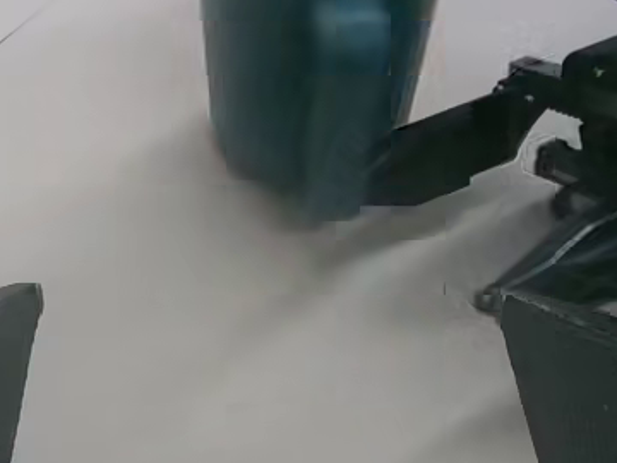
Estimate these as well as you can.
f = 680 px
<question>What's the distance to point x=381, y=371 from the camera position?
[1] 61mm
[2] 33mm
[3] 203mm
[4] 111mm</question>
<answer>3</answer>
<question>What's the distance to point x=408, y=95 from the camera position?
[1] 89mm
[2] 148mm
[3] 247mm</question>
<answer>3</answer>
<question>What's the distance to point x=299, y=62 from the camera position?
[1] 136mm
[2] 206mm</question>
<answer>2</answer>
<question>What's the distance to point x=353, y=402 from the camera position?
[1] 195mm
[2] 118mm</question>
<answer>1</answer>
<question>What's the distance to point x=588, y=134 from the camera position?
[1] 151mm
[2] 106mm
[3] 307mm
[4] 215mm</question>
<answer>4</answer>
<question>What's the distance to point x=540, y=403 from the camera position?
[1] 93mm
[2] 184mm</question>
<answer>1</answer>
